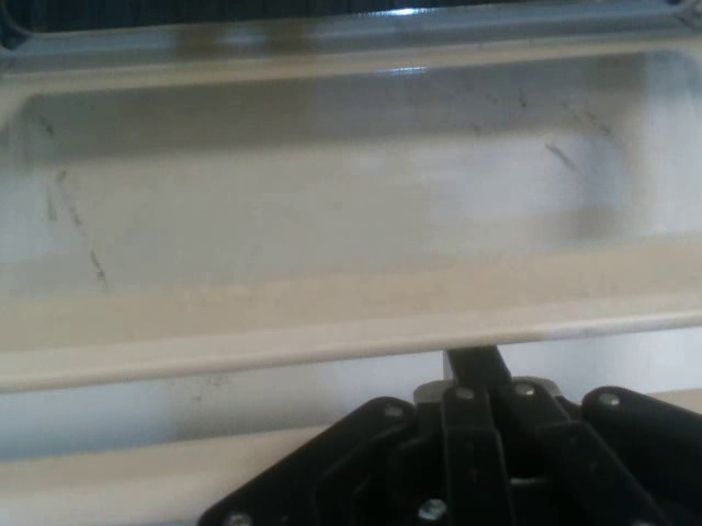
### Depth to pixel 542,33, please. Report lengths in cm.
38.9cm

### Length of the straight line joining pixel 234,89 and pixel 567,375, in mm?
255mm

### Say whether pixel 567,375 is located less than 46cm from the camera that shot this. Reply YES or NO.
YES

